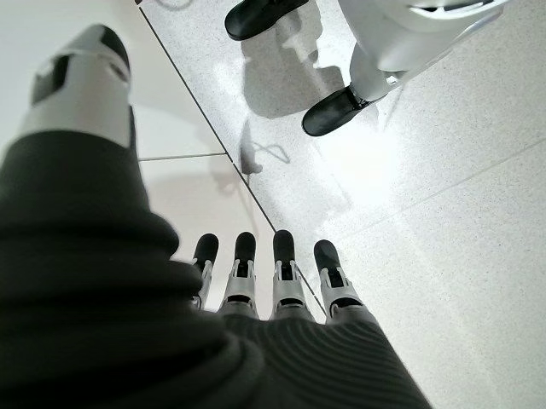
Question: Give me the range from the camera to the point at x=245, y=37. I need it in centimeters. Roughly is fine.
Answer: About 59 cm

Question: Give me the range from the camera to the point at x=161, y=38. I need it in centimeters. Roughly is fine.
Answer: About 62 cm

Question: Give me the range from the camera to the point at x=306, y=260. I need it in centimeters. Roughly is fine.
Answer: About 64 cm

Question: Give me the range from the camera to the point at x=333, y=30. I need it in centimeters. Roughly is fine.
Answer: About 57 cm

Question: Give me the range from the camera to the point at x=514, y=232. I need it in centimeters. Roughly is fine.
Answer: About 56 cm

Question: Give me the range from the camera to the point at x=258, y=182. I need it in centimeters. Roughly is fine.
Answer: About 63 cm

